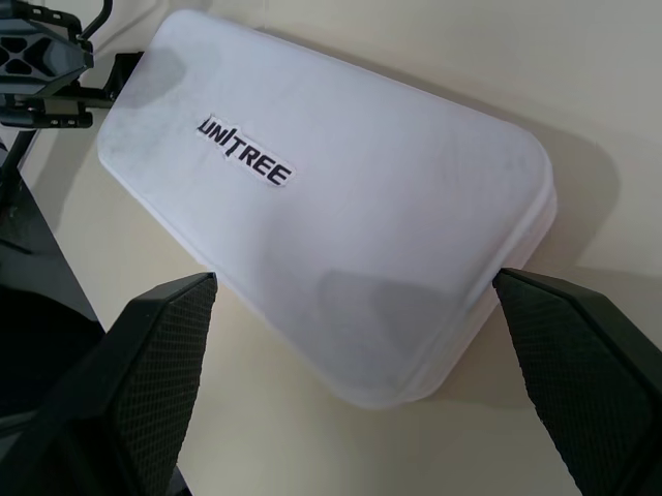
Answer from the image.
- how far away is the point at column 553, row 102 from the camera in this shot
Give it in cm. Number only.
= 12.3
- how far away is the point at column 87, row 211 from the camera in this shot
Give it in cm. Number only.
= 27.5
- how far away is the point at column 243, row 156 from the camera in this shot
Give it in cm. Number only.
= 14.8
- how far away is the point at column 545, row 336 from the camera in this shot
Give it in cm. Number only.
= 7.9
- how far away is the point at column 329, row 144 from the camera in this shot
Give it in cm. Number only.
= 12.9
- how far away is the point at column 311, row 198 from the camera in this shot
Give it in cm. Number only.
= 12.6
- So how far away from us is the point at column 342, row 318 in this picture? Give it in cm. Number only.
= 10.8
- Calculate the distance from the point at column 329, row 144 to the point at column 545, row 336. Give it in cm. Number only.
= 8.2
